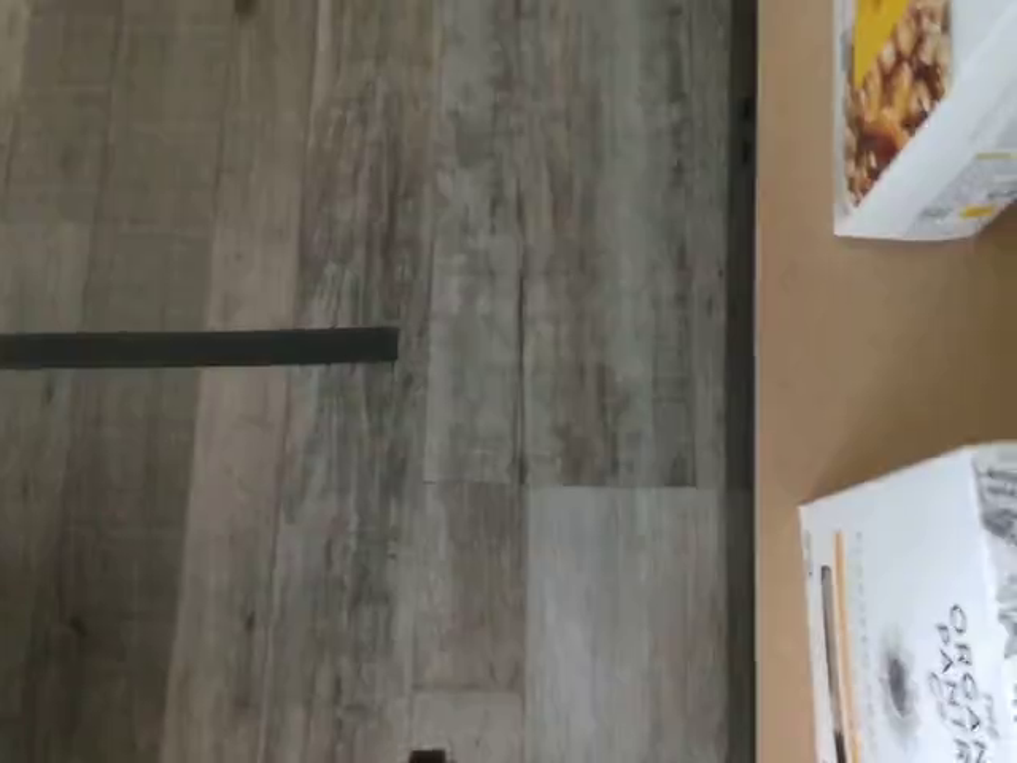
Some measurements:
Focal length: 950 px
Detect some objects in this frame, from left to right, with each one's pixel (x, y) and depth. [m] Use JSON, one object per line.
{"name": "black strip", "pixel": [345, 345], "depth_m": 0.495}
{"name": "white snack box", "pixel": [911, 573], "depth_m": 0.256}
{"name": "white snack box", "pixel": [925, 91], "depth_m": 0.306}

